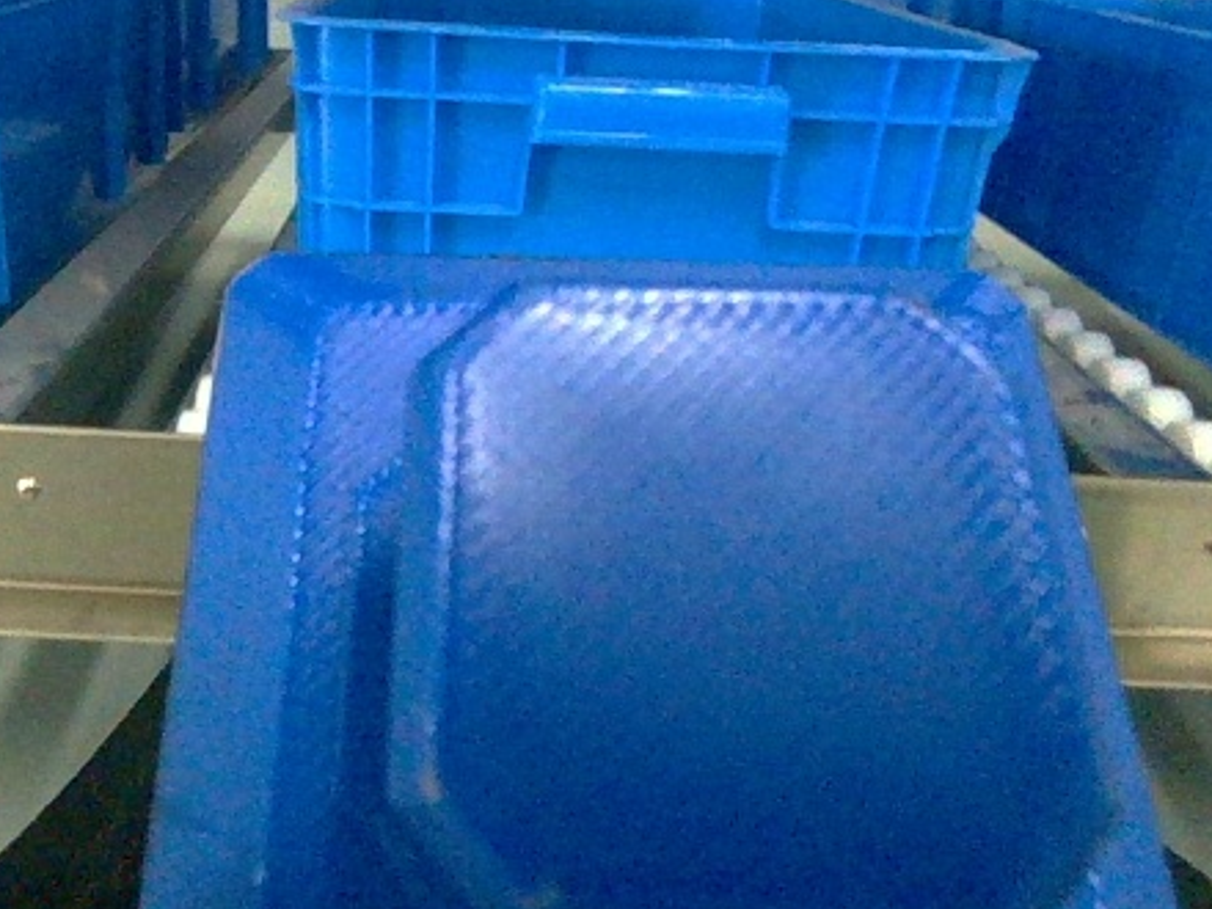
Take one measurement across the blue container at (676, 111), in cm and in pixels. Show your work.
Real size ≈ 30.3 cm
Edges: (299, 100), (1009, 121)
Apparent size = sqrt((1009 - 299)^2 + (121 - 100)^2) = 710 px
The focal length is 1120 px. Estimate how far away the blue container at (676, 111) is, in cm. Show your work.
Depth = focal length * real size / apparent size = 1120 * 30.3 / 710 = 47.8 cm
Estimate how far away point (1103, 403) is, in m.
0.562
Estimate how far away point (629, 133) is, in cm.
45.3
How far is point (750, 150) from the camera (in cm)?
45.6
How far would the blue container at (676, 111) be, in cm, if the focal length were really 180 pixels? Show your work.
Depth = focal length * real size / apparent size = 180 * 30.3 / 710 = 7.7 cm
